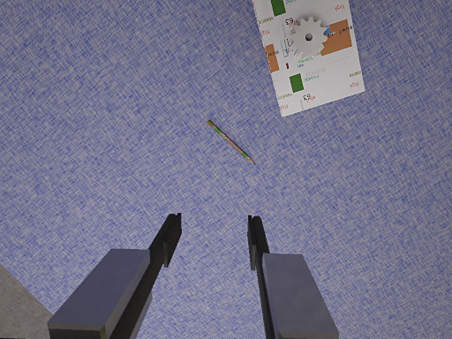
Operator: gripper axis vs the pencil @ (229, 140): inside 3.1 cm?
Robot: yes
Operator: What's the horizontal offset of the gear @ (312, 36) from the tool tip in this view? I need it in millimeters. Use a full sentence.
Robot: The TCP must translate sideways to align with the gear @ (312, 36), by 130 mm to the right.
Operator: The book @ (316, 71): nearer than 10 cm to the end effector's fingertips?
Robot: no
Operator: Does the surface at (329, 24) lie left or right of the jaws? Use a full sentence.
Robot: The lateral correction needed for the surface at (329, 24) is to the right.
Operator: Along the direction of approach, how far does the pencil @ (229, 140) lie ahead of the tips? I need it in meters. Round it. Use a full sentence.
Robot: Along where the gripper points, the separation between its tips and the pencil @ (229, 140) is 0.29 m.
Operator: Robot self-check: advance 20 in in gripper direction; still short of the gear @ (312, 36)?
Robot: no
